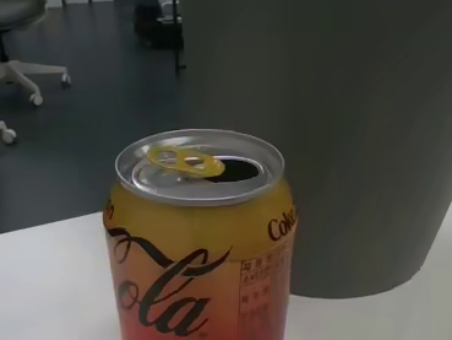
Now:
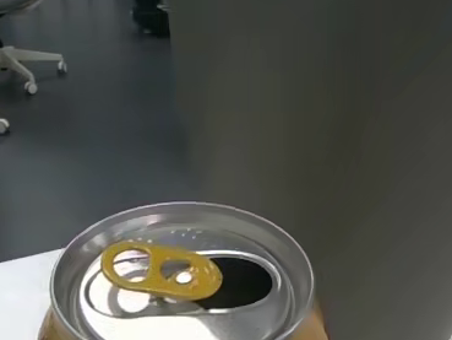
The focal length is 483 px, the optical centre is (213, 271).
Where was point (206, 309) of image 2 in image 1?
[214, 182]
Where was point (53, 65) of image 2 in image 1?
[57, 78]
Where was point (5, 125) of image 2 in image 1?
[13, 136]
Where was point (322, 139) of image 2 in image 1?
[298, 96]
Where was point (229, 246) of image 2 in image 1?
[228, 153]
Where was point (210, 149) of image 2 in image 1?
[213, 112]
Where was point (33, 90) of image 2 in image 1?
[39, 101]
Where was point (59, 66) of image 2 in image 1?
[63, 79]
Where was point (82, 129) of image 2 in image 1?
[87, 138]
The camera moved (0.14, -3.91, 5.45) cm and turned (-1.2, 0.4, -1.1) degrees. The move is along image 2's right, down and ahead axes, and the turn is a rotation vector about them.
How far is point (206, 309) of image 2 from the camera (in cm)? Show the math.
In image 1: (214, 182)
Lens distortion: small
Without the rotation = (214, 182) rotated by (1.2, -0.4, 1.1) degrees = (212, 172)
Shift in y = 172 - 309 = -137 px
Pixels from centre = 172 - 271 = -99 px
Depth = (focal length * move down - pixels from centre * move ahead) / shift = (483 * (-3.91) - (-99) * 5.45) / (-137) = (-1888.53 - (-539.55)) / (-137) = -1348.98 / (-137) = 9.8 cm
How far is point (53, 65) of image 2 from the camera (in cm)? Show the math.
In image 1: (57, 78)
Lens distortion: small
Without the rotation = (57, 78) rotated by (1.2, -0.4, 1.1) degrees = (56, 63)
Shift in x = 56 - 53 = 3 px, too small to triangulate
Estimated depth: about 297.2 cm
